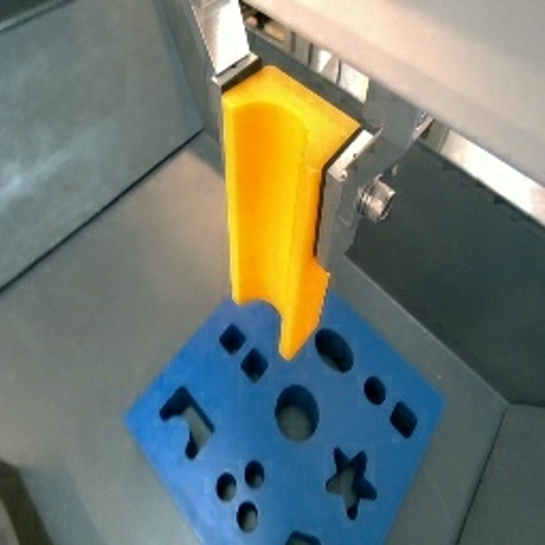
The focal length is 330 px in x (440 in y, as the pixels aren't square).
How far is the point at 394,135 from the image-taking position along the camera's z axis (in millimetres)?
99

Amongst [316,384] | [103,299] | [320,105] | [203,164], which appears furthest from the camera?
[203,164]

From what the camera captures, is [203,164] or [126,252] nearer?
[126,252]

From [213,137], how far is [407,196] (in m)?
0.346

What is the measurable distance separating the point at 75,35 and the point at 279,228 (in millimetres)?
463

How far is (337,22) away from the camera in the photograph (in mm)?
81

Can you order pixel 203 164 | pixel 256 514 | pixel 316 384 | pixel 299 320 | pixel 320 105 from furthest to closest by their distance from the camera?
pixel 203 164, pixel 316 384, pixel 256 514, pixel 299 320, pixel 320 105

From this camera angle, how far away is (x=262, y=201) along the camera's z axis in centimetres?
14.9

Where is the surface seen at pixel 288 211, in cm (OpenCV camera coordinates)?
(1.0, -2.0, 14.6)

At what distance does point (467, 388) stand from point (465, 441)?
0.050 m

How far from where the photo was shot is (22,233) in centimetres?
45.0

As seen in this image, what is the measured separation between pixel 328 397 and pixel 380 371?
0.201ft

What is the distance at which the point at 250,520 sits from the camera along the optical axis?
1.034 feet

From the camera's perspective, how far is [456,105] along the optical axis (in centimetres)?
7.0

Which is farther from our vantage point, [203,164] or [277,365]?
[203,164]

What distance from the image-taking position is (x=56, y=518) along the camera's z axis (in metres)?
0.333

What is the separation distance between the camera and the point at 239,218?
0.154 meters

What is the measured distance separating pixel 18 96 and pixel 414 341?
569 mm

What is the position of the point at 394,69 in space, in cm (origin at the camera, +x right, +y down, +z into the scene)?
(3.0, -3.5, 7.6)

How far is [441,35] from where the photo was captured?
0.217 ft

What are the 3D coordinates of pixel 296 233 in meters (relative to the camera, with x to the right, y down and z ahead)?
(0.012, -0.011, 0.126)

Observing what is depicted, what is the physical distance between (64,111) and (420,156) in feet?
1.526

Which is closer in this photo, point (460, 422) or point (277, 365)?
point (277, 365)
